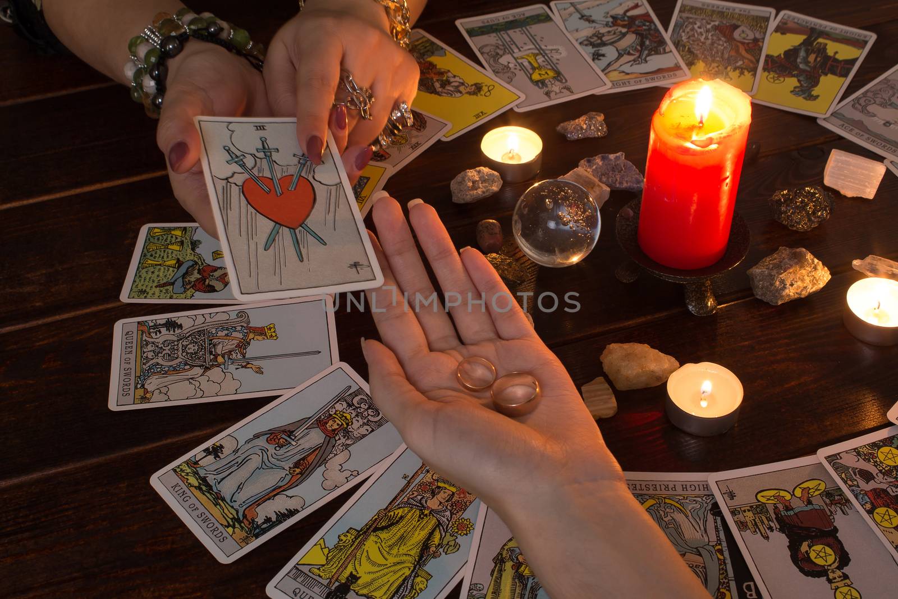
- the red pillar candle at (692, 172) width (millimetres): 46
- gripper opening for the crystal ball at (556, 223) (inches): 2
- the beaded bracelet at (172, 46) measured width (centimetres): 8
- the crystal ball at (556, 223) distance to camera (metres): 0.59
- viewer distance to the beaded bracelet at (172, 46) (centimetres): 66
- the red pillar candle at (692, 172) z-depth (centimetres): 53
